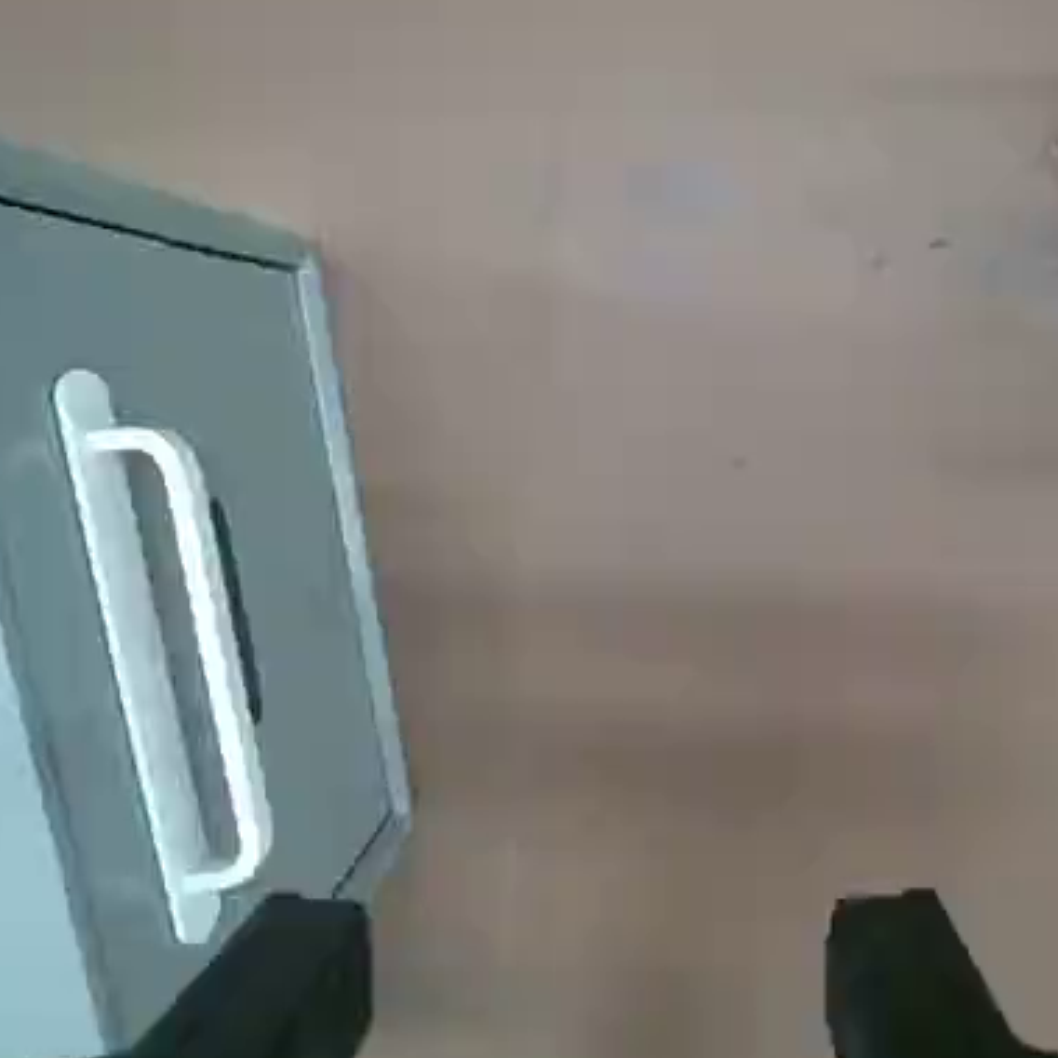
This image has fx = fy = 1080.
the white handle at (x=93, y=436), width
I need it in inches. 1.5
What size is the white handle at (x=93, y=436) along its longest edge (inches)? 6.4
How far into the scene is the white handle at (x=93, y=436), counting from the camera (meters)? 0.353
